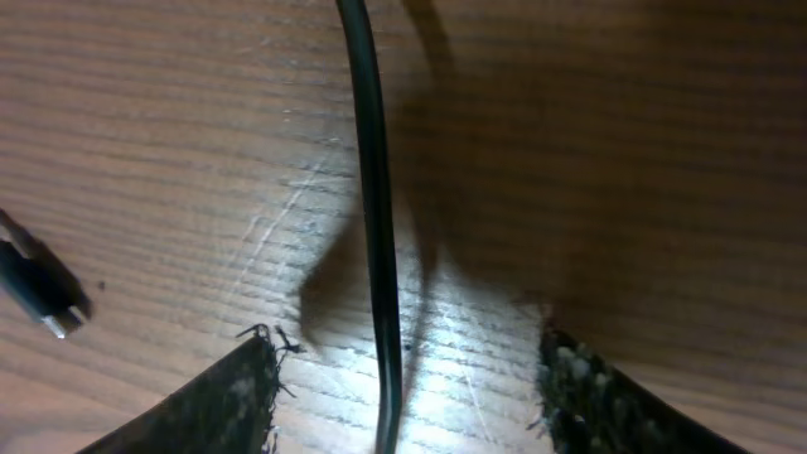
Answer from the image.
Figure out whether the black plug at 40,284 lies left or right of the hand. Left, that's it.
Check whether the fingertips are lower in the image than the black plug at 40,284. Yes.
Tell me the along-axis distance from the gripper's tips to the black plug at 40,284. The black plug at 40,284 is 27 millimeters ahead.
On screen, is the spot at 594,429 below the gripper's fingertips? Yes.
